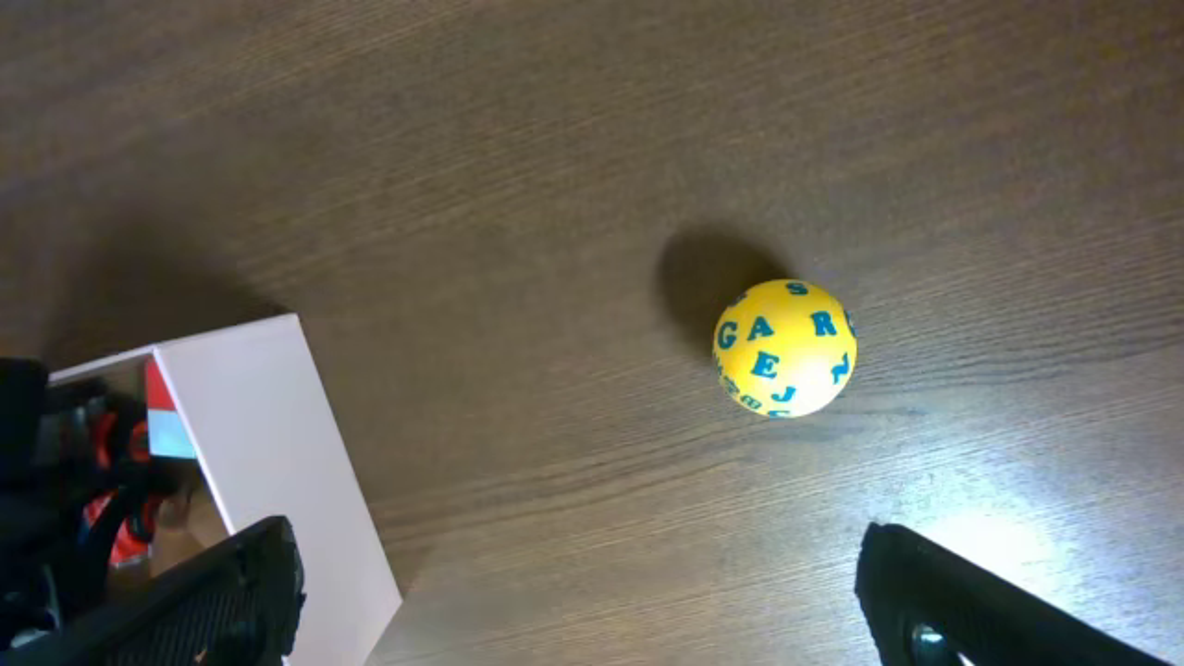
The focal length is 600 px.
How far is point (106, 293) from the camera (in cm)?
34.7
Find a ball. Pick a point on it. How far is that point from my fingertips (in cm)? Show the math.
Where the fingertips would meet: at (585, 551), depth ≈ 9.5 cm
Ball: at (783, 354), depth ≈ 26.1 cm
Ahead = object depth - fingertip depth = 26.1 - 9.5 = 16.6 cm
Right of the fingertips ≈ 8.6 cm
Down from the fingertips ≈ -2.5 cm
Distance = √(ahead² + right² + down²) = √(16.6² + 8.6² + (-2.5)²) = 18.9 cm
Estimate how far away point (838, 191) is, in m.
0.310
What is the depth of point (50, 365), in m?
0.357
